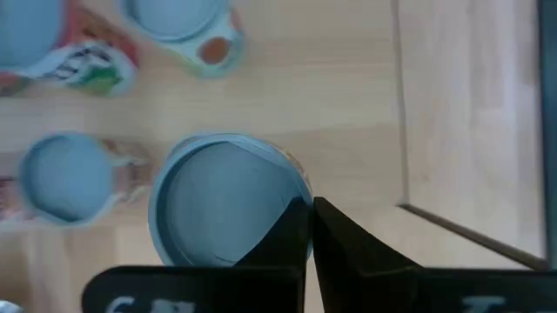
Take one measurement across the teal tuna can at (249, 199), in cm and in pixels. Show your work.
True size ≈ 6.2 cm
Edges: (150, 199), (312, 199)
Size in the image = 312 - 150 = 162 px
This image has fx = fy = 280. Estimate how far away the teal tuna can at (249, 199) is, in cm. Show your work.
Distance = focal length * true size / size in the image = 280 * 6.2 / 162 = 10.7 cm
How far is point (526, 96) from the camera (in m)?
0.290
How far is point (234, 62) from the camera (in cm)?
23.1
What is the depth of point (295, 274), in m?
0.036
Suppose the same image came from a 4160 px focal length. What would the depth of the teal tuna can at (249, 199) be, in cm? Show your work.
Distance = focal length * true size / size in the image = 4160 * 6.2 / 162 = 159.2 cm
